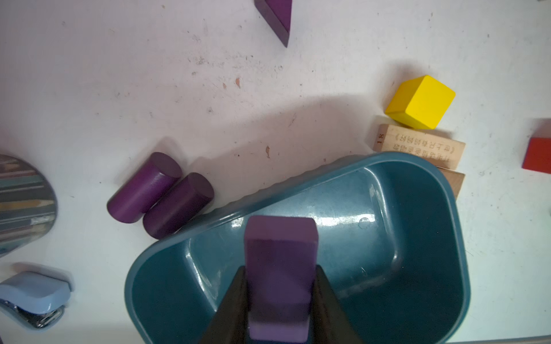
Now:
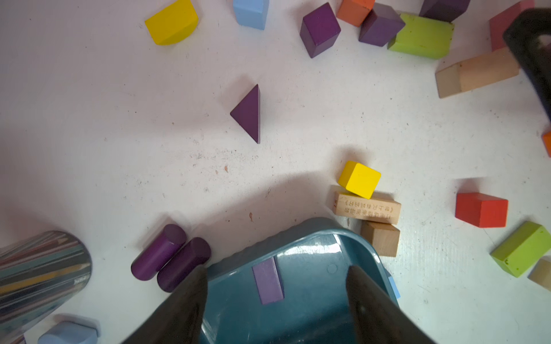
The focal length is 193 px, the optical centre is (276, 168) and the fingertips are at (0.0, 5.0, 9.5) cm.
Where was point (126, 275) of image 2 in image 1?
[103, 217]
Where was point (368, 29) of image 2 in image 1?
out of view
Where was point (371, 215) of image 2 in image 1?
[425, 156]
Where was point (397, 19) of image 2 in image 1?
out of view
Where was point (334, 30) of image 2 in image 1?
out of view
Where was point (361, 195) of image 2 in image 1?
[422, 125]
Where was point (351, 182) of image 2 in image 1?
[413, 104]
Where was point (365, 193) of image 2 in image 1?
[430, 119]
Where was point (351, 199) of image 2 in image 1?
[404, 132]
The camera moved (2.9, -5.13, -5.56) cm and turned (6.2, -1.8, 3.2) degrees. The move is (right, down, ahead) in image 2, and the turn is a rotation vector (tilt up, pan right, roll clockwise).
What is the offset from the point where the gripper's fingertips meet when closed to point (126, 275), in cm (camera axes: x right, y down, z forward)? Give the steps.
In image 1: (103, 217)
Lens distortion: small, but non-square pixels can throw off triangulation
Depth by eye ~ 24.9 cm
Right of the camera ~ -19.4 cm
Down from the camera ~ 13.0 cm
Offset = (right, down, depth) - fingertips = (-19.4, 13.0, 24.9) - (0.0, 5.0, 9.5) = (-19.4, 8.0, 15.4) cm
Between the fingers? no
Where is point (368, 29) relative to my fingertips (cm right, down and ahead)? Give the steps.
In image 1: out of view, so can't triangulate
Depth by eye ~ 19.7 cm
Right of the camera ~ 9.4 cm
Down from the camera ~ -13.4 cm
Offset = (right, down, depth) - fingertips = (9.4, -13.4, 19.7) - (0.0, 5.0, 9.5) = (9.4, -18.4, 10.2) cm
Between the fingers? no
